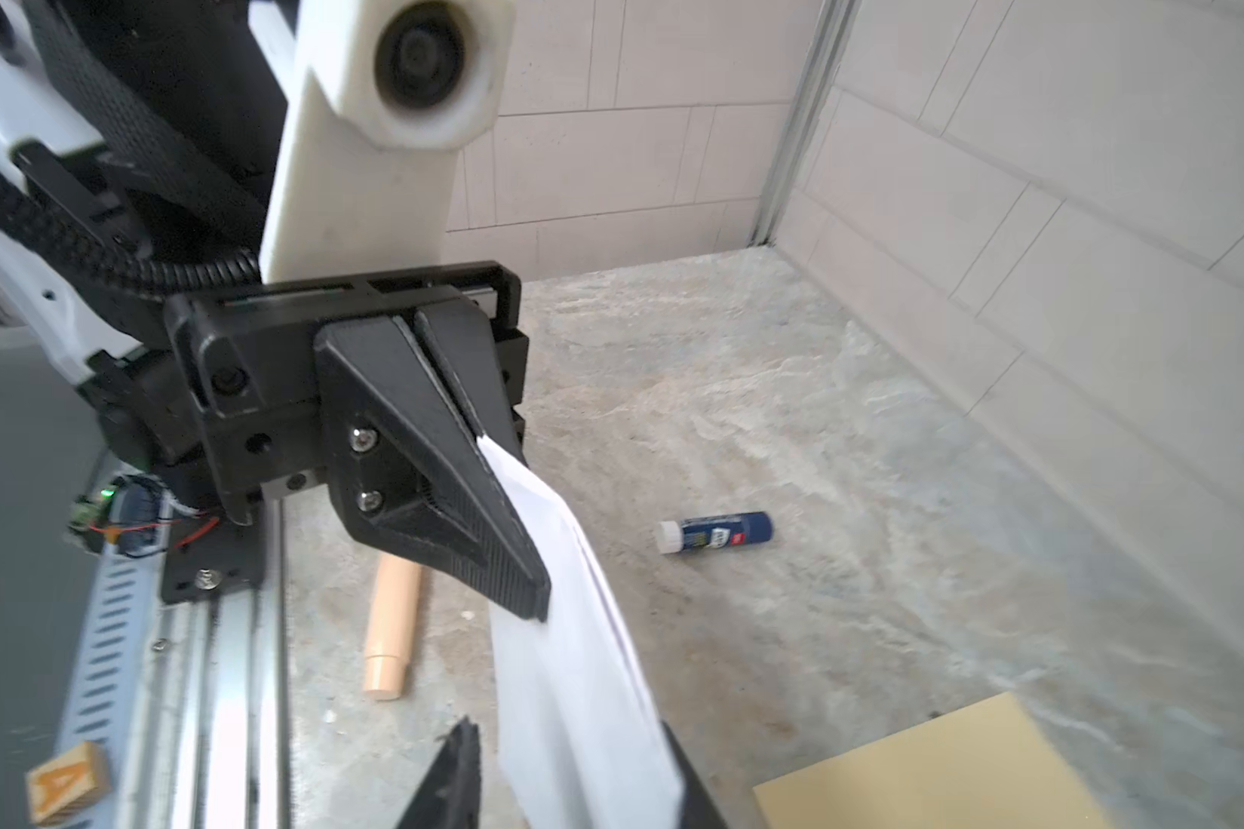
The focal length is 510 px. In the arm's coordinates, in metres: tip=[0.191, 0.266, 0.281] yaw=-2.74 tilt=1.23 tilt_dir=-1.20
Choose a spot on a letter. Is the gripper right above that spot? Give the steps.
Letter: pixel (566, 681)
Where the gripper would land: below the image
Gap right in the image ≈ 0.004 m
Gap up in the image ≈ 0.015 m
Image right, in the arm's axes = (cos(yaw), sin(yaw)) = (cos(-2.74), sin(-2.74)) = (-0.920, -0.391)
Image up, in the arm's axes = (-sin(yaw), cos(yaw)) = (0.391, -0.920)
Move = gap right × image right + gap up × image up = 0.004 × (-0.920, -0.391) + 0.015 × (0.391, -0.920) = (0.002, -0.015) m
Goal = tip + move = (0.191, 0.266) + (0.002, -0.015) = (0.193, 0.251) m
Distance to move = √(0.002² + (-0.015)²) = 0.015 m
Lined up (within 0.02 m)? 0.015 < 0.02, so yes
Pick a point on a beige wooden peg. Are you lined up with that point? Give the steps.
Beige wooden peg: pixel (393, 624)
Where the gripper would land: below the image
Gap right in the image ≈ -0.094 m
Gap up in the image ≈ 0.142 m
Image right, in the arm's axes = (cos(yaw), sin(yaw)) = (cos(-2.74), sin(-2.74)) = (-0.920, -0.391)
Image up, in the arm's axes = (-sin(yaw), cos(yaw)) = (0.391, -0.920)
Move = gap right × image right + gap up × image up = -0.094 × (-0.920, -0.391) + 0.142 × (0.391, -0.920) = (0.142, -0.094) m
Goal = tip + move = (0.191, 0.266) + (0.142, -0.094) = (0.333, 0.172) m
Distance to move = √(0.142² + (-0.094)²) = 0.170 m
Lined up (within 0.02 m)? 0.170 ≥ 0.02, so no
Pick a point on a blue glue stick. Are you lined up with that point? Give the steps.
Blue glue stick: pixel (717, 530)
Where the gripper would land: below the image
Gap right in the image ≈ 0.158 m
Gap up in the image ≈ 0.225 m
Image right, in the arm's axes = (cos(yaw), sin(yaw)) = (cos(-2.74), sin(-2.74)) = (-0.920, -0.391)
Image up, in the arm's axes = (-sin(yaw), cos(yaw)) = (0.391, -0.920)
Move = gap right × image right + gap up × image up = 0.158 × (-0.920, -0.391) + 0.225 × (0.391, -0.920) = (-0.057, -0.269) m
Goal = tip + move = (0.191, 0.266) + (-0.057, -0.269) = (0.134, -0.003) m
Distance to move = √((-0.057)² + (-0.269)²) = 0.275 m
Lined up (within 0.02 m)? 0.275 ≥ 0.02, so no
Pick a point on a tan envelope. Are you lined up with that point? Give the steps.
Tan envelope: pixel (959, 798)
Where the gripper would land: below the image
Gap right in the image ≈ 0.291 m
Gap up in the image ≈ 0.049 m
Image right, in the arm's axes = (cos(yaw), sin(yaw)) = (cos(-2.74), sin(-2.74)) = (-0.920, -0.391)
Image up, in the arm's axes = (-sin(yaw), cos(yaw)) = (0.391, -0.920)
Move = gap right × image right + gap up × image up = 0.291 × (-0.920, -0.391) + 0.049 × (0.391, -0.920) = (-0.249, -0.159) m
Goal = tip + move = (0.191, 0.266) + (-0.249, -0.159) = (-0.058, 0.107) m
Distance to move = √((-0.249)² + (-0.159)²) = 0.295 m
Lined up (within 0.02 m)? 0.295 ≥ 0.02, so no
